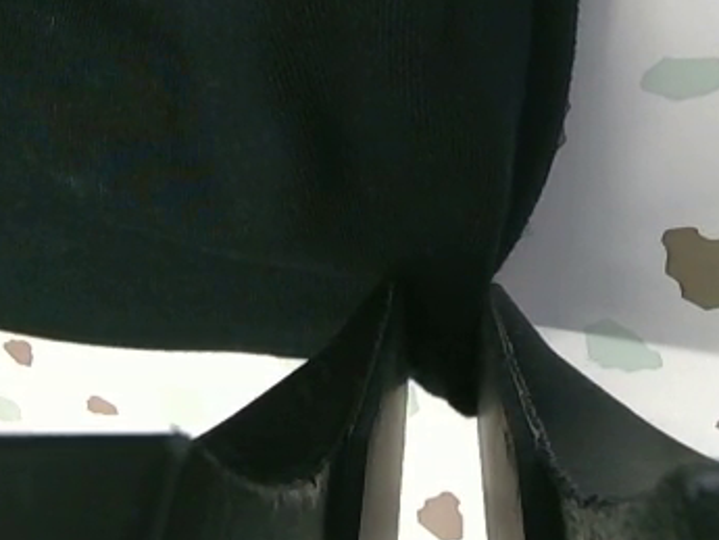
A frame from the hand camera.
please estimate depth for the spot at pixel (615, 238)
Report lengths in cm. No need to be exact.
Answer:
Close to 13 centimeters.
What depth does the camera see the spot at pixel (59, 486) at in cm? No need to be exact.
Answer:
Approximately 3 centimeters.
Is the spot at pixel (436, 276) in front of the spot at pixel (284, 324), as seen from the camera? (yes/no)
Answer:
yes
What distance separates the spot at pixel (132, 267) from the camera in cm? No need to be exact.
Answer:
Roughly 17 centimeters.
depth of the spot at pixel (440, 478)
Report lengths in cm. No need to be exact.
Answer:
Around 19 centimeters.
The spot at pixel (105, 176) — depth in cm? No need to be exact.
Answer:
Roughly 16 centimeters from the viewpoint.
